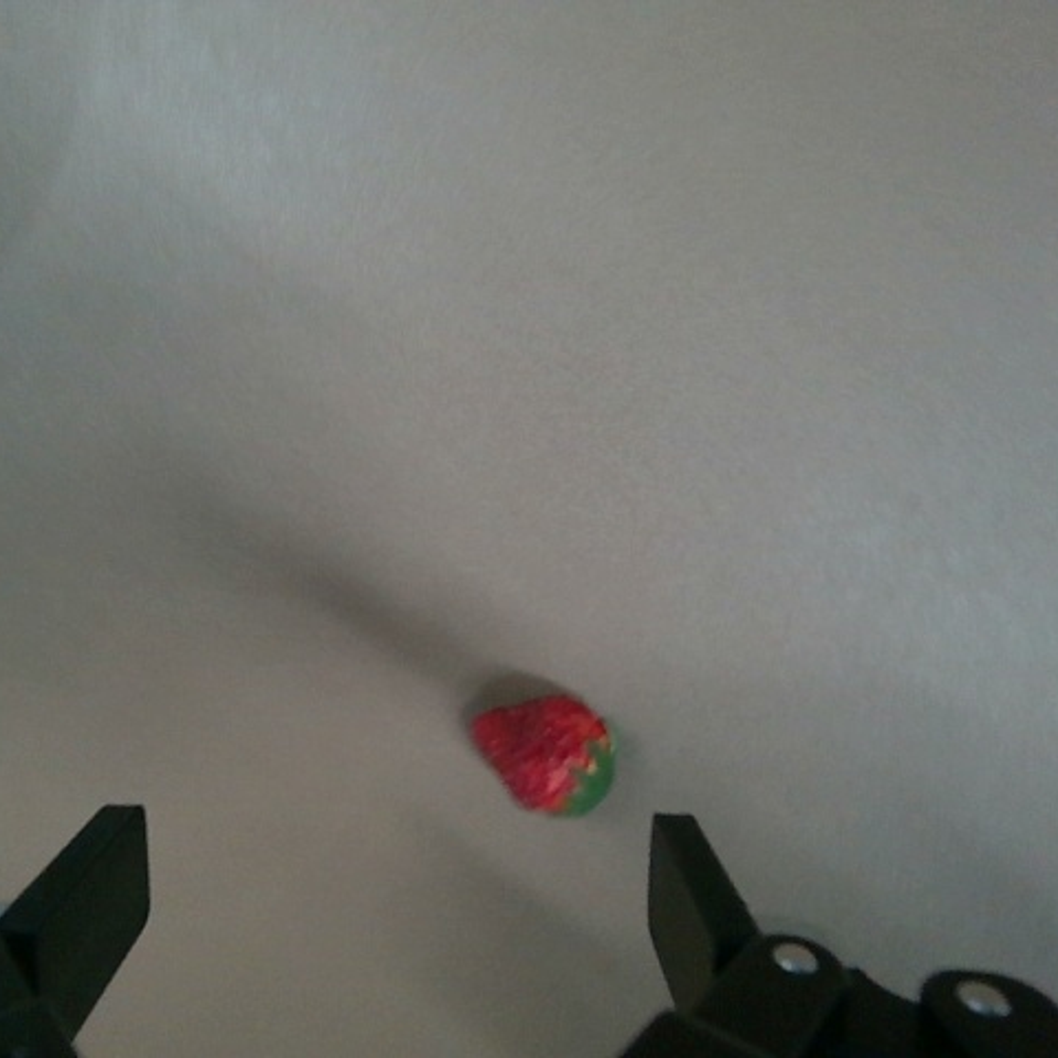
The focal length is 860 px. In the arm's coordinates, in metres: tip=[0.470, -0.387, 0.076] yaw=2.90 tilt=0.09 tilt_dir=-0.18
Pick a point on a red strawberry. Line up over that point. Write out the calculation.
Red strawberry: pixel (547, 748)
Spot straight below the gripper: (443, 732)
Offset right in the image ≈ 0.029 m
Offset up in the image ≈ 0.000 m
Image right, in the arm's axes = (cos(yaw), sin(yaw)) = (cos(2.90), sin(2.90)) = (-0.971, 0.239)
Image up, in the arm's axes = (-sin(yaw), cos(yaw)) = (-0.239, -0.971)
Move = offset right * image right + offset up * image up = 0.029 * (-0.971, 0.239) + 0.000 * (-0.239, -0.971) = (-0.028, 0.007) m
Target = tip + move = (0.470, -0.387) + (-0.028, 0.007) = (0.442, -0.380) m
Length of the move = sqrt((-0.028)^2 + 0.007^2) = 0.029 m
Lined up to begin with (within 0.02 m)? 0.029 >= 0.02, so no
